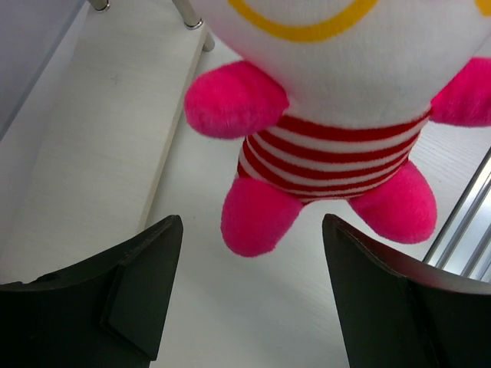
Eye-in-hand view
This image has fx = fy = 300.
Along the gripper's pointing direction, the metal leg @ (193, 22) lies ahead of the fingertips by 35.9 cm.
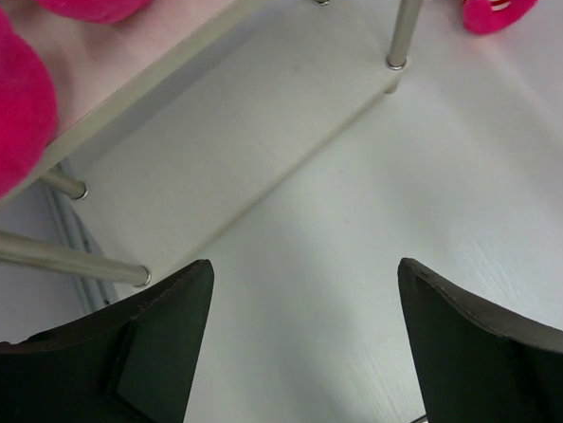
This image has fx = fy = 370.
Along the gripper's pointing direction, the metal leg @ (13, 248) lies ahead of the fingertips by 7.7 cm.
